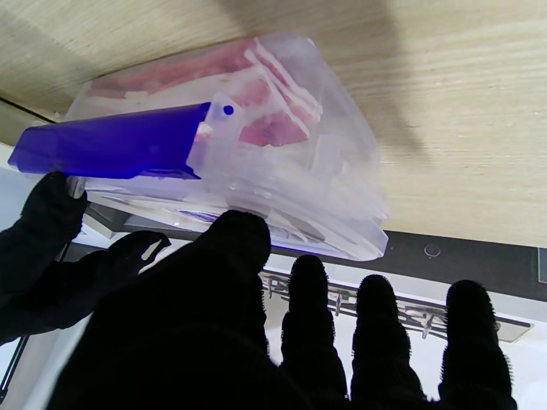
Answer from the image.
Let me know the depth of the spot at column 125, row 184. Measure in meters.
Close to 0.136 m.
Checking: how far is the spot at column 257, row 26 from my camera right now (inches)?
The camera is 4.7 in from the spot at column 257, row 26.
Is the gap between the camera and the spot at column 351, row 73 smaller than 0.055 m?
No.
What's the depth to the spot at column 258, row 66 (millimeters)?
About 123 mm from the camera.
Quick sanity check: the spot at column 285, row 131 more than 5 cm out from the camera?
Yes.
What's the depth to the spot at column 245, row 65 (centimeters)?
Looks like 12.5 cm.
